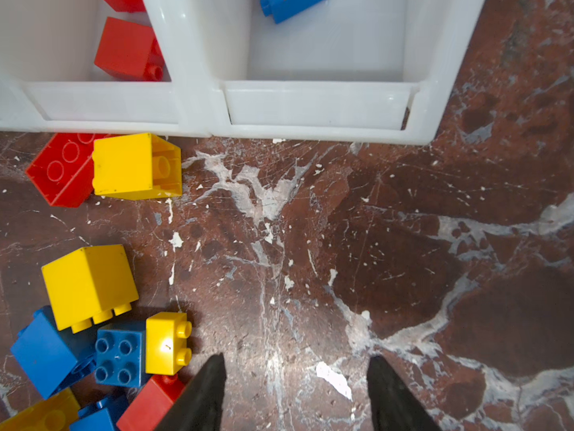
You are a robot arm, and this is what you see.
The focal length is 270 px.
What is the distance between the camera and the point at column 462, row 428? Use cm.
15.3
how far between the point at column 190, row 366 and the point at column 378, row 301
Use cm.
13.1
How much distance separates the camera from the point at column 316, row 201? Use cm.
17.2
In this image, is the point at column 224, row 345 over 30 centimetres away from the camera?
No
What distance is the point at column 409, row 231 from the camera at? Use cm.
16.2
